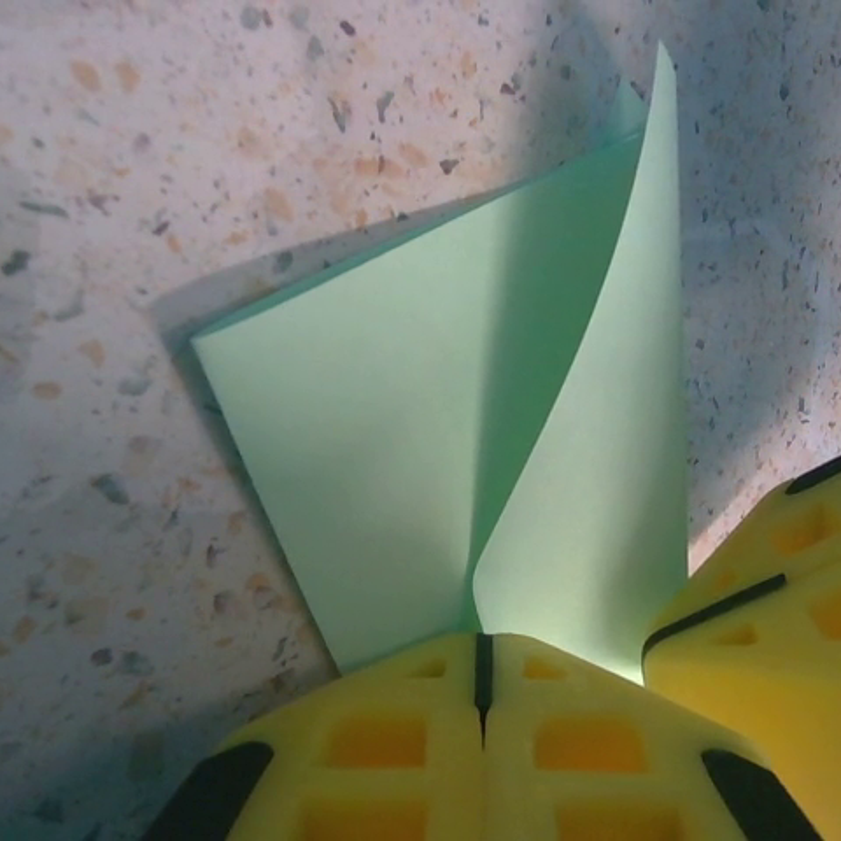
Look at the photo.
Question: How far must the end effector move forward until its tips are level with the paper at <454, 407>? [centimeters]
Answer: 1.0cm along the approach axis.

